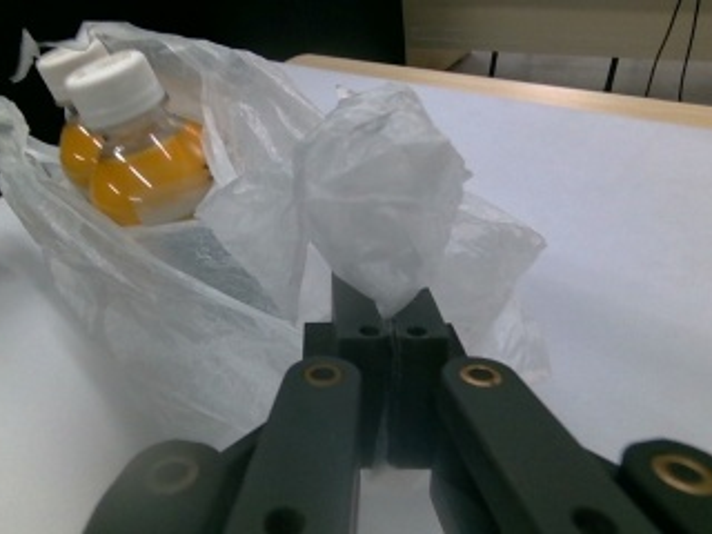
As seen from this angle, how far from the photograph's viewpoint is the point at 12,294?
1.241 feet

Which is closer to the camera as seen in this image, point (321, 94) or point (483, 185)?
point (483, 185)

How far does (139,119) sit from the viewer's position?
0.548ft

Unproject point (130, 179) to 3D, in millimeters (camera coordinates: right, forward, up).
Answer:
(-82, 170, 32)

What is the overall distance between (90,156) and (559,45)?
1569mm

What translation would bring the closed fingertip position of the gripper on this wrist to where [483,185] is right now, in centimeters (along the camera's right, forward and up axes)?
(8.7, 23.4, 6.4)

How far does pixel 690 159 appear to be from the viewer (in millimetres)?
321

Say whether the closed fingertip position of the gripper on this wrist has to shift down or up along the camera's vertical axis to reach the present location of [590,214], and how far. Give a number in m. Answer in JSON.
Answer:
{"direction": "up", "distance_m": 0.038}

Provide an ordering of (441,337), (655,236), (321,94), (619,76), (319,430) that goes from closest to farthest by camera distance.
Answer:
1. (319,430)
2. (441,337)
3. (655,236)
4. (321,94)
5. (619,76)

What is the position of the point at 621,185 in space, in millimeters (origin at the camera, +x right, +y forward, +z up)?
(168, 315, 52)

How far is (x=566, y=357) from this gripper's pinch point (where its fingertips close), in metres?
0.162

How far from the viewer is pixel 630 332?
23.9 centimetres

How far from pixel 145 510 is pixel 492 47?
1.765 m

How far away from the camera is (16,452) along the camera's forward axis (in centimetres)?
25.9

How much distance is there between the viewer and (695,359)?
223mm

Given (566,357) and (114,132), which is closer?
(114,132)

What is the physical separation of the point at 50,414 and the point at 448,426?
11.42 inches

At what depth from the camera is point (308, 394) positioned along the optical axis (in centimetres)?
6.7

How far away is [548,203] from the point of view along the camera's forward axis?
0.319 meters

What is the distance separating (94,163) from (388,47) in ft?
4.568

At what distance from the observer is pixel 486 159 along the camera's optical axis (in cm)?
37.0

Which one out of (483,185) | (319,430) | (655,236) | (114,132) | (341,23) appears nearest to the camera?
(319,430)

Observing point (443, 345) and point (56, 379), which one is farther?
point (56, 379)

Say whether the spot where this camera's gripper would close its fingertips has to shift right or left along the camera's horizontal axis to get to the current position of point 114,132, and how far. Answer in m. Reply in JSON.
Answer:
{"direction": "left", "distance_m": 0.088}

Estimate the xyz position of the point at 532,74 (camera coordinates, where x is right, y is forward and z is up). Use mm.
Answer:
(668, 1864, 730)

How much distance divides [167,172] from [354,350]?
0.399ft

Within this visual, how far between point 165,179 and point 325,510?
0.150 meters
